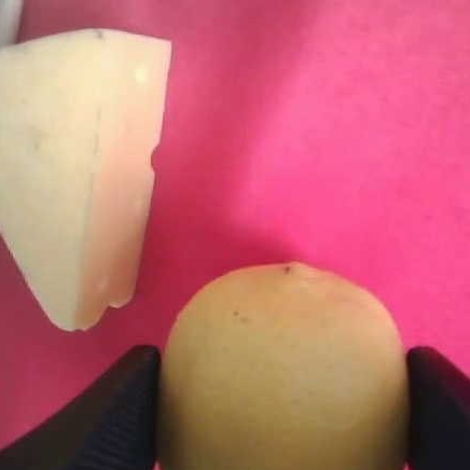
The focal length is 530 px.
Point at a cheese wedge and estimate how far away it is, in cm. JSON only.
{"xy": [51, 121], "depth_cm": 11.6}
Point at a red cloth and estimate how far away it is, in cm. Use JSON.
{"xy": [427, 150], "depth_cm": 12.8}
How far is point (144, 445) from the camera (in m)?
0.105
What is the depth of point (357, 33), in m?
0.126
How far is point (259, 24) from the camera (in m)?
0.131
